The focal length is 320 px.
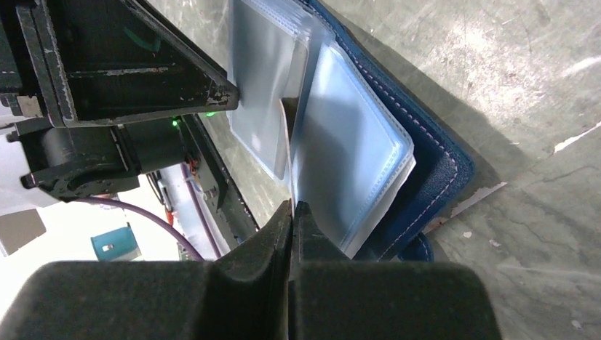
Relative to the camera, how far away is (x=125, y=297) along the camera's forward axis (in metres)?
0.031

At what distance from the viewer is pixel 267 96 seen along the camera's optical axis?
16.0 centimetres

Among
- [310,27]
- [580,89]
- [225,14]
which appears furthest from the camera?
[225,14]

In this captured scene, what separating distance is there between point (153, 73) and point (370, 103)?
11.3 centimetres

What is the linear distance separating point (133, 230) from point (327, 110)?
285.9cm

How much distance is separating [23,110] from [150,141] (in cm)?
21.6

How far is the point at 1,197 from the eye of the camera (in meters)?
0.280

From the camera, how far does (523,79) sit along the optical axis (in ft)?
0.262

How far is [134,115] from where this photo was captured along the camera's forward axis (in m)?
0.158

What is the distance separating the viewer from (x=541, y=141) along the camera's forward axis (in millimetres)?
81

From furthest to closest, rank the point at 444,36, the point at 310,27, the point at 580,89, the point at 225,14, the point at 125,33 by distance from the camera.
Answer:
the point at 225,14, the point at 125,33, the point at 310,27, the point at 444,36, the point at 580,89

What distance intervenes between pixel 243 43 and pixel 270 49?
23 mm

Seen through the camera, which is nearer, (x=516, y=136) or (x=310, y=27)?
(x=516, y=136)

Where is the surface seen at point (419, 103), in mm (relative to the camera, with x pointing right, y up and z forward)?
(41, 23, 109)

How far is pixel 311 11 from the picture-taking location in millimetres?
132

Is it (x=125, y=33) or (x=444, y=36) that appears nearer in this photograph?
(x=444, y=36)

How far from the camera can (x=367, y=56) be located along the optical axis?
0.118 meters

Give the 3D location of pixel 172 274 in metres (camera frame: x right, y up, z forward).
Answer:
(-0.013, -0.011, 0.033)

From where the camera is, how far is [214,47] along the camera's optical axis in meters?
0.246

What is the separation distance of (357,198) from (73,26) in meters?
0.141

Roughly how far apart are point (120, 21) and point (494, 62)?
15.2cm

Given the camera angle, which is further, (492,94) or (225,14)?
(225,14)

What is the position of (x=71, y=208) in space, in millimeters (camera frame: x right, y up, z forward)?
(-1770, -301, 2460)
